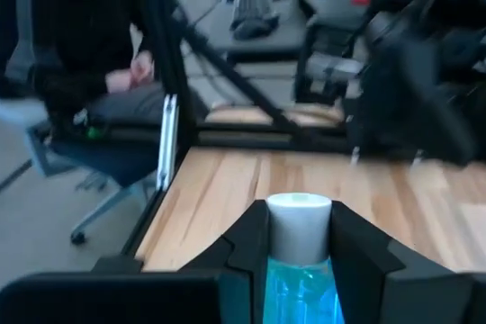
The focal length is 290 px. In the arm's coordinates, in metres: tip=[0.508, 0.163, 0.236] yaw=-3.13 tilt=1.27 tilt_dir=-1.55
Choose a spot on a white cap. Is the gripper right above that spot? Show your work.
White cap: at (299, 224)
Going straight down, the gripper lands at: (298, 212)
Gap right in the picture ≈ -0.001 m
Gap up in the picture ≈ -0.015 m
Picture right, in the arm's axes = (cos(yaw), sin(yaw)) = (cos(-3.13), sin(-3.13)) = (-1.000, -0.012)
Picture up, in the arm's axes = (-sin(yaw), cos(yaw)) = (0.012, -1.000)
Move = gap right × picture right + gap up × picture up = -0.001 × (-1.000, -0.012) + (-0.015) × (0.012, -1.000) = (0.001, 0.015) m
New position = tip + move = (0.508, 0.163) + (0.001, 0.015) = (0.509, 0.178) m
Length of the move = √(0.001² + 0.015²) = 0.015 m
Lined up (within 0.02 m)? 0.015 < 0.02, so yes
